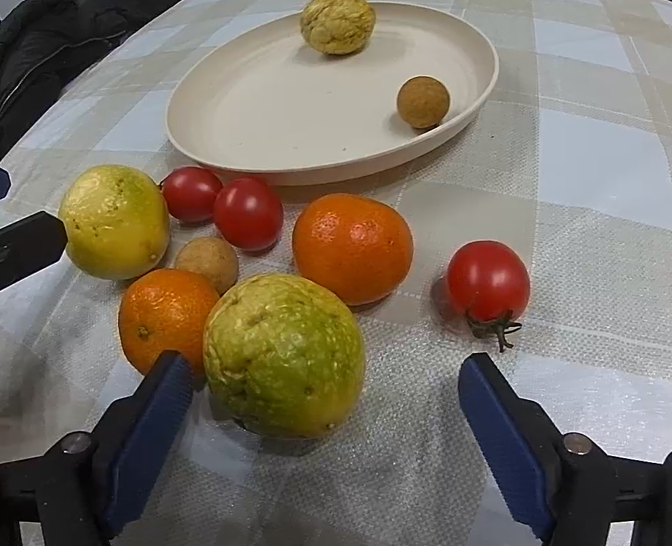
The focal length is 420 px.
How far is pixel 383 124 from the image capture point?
0.744ft

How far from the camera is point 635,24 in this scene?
0.909 feet

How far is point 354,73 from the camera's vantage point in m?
0.265

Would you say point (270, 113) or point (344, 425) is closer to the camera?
point (344, 425)

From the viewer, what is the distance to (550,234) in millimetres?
168

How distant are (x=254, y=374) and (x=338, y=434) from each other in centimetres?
4.9

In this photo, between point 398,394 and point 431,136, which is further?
point 431,136

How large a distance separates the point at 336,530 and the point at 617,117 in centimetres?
26.8

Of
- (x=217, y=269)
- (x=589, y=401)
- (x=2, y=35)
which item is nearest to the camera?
(x=589, y=401)

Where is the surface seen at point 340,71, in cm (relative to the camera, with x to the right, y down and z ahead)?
(0.4, -14.2, 26.9)

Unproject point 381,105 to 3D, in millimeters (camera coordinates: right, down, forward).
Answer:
(29, -102, 238)

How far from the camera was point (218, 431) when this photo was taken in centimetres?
14.8

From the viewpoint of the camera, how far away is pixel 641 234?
15.7 cm

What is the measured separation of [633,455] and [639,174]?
14.8 centimetres

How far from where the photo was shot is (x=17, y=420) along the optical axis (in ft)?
0.533

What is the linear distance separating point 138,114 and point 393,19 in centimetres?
22.8

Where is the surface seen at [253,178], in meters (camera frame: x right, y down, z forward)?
(-0.038, -0.044, 0.185)

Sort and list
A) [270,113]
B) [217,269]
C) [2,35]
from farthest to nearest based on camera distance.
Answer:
[2,35]
[270,113]
[217,269]

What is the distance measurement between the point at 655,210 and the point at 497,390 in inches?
5.95

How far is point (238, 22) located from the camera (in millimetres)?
389

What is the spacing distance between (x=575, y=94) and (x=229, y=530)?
30.2 cm

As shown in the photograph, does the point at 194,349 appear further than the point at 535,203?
No

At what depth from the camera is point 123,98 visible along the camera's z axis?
1.110 ft
